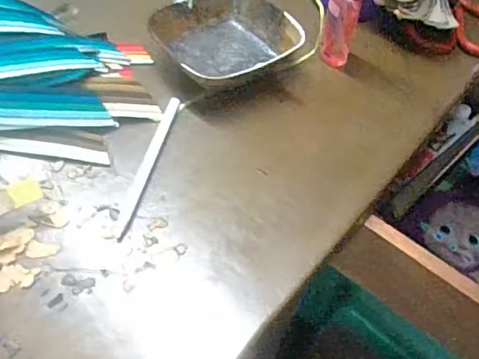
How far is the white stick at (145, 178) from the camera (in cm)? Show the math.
Opposite edges: (175, 98), (116, 239)
True size ≈ 12.7 cm
Size in pixels = sqrt((175 - 116)^2 + (239 - 98)^2) = 153 px
Focal length ≈ 470 px
Distance = focal length * true size / size in pixels = 470 * 12.7 / 153 = 39.0 cm
